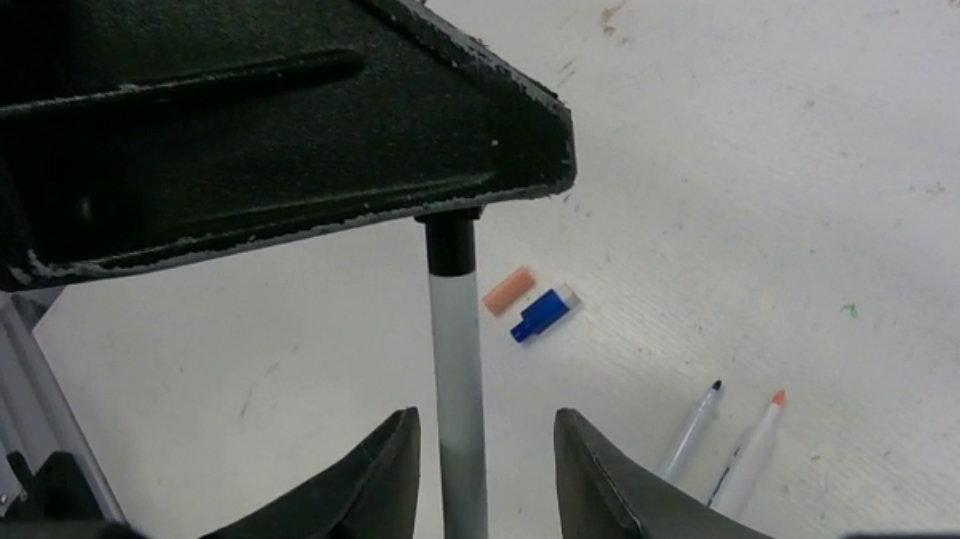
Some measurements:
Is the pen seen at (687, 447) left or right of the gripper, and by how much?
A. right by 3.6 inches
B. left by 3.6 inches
A
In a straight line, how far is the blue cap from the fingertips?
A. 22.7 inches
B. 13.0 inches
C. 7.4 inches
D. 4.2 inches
C
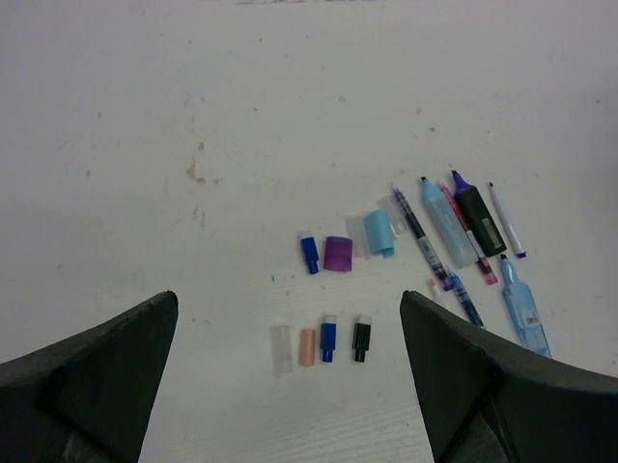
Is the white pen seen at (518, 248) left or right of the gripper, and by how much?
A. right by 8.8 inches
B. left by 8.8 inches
A
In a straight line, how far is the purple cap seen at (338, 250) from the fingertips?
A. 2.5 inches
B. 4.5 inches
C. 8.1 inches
C
